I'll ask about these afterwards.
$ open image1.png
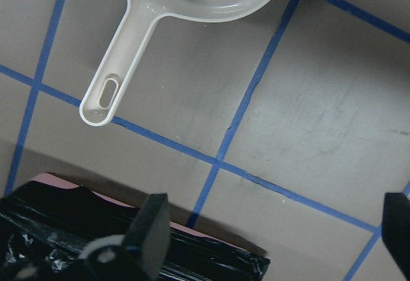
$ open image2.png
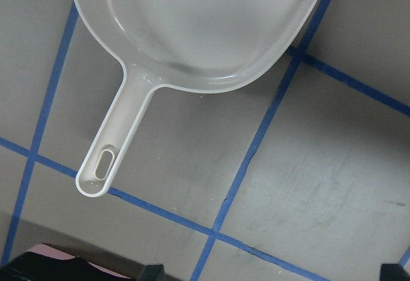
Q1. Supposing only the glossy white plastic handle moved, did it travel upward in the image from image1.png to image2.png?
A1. No.

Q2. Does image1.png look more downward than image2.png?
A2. Yes.

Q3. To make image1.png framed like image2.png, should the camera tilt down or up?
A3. Up.

